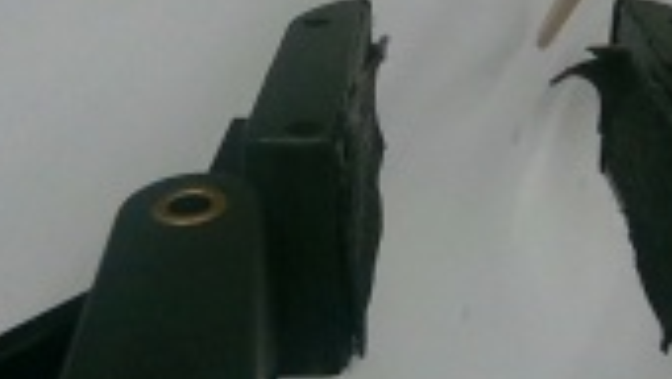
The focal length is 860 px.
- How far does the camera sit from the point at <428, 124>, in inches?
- roughly 9.5 inches
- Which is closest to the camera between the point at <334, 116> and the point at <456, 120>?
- the point at <334, 116>
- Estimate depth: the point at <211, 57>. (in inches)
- roughly 9.7 inches
